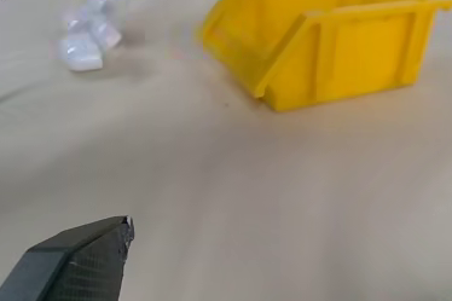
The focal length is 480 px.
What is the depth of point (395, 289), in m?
0.237
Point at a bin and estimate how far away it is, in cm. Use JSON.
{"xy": [324, 34], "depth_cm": 34.7}
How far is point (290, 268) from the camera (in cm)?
24.6
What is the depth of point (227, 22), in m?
0.419
